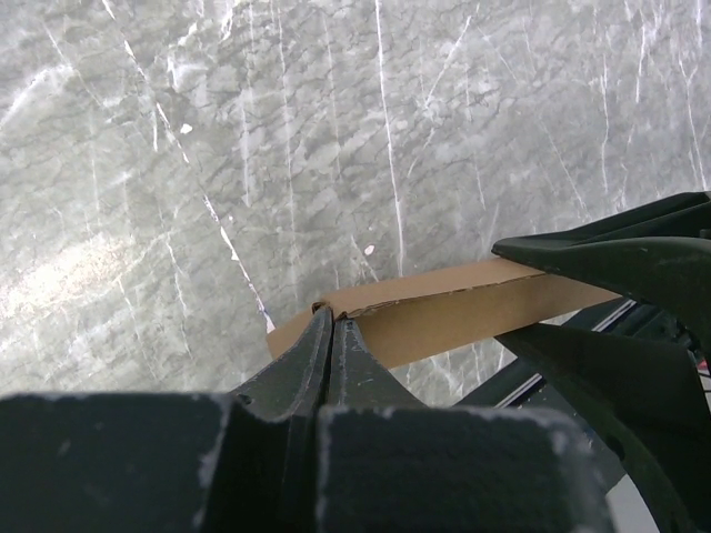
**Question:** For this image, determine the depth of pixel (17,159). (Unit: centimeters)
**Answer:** It's 23.7 cm away.

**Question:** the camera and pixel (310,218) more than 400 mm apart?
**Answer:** no

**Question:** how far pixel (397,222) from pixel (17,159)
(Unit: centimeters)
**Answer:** That's roughly 23.3 cm.

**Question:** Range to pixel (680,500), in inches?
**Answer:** The camera is 4.3 in from pixel (680,500).

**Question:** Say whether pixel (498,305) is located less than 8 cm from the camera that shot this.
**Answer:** no

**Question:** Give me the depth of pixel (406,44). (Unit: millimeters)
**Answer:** It's 329 mm away.

